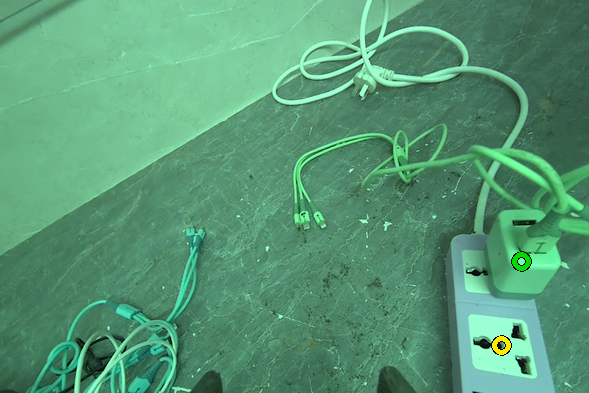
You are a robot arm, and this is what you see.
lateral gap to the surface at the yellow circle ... Right 135 mm
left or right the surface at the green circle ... Right
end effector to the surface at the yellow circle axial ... 69 mm
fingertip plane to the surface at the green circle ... 75 mm
